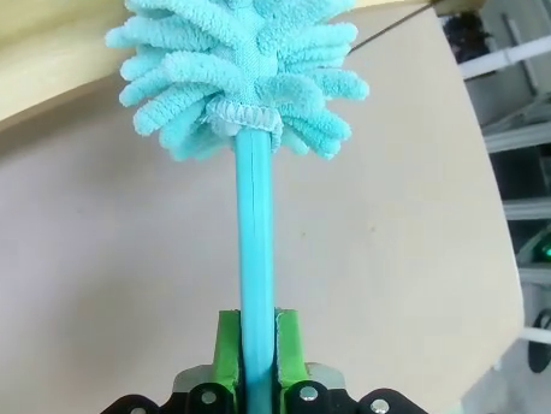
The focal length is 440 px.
sensor-to-point at <533, 359> distance	2.071 meters
nearer to lens (the teal duster at <233, 40> / the beige counter at <46, 329>)	The teal duster
the point at <535, 61> depth from viewpoint	2.233 meters
camera proximity the point at <420, 187> vs the point at <224, 282>	The point at <224, 282>
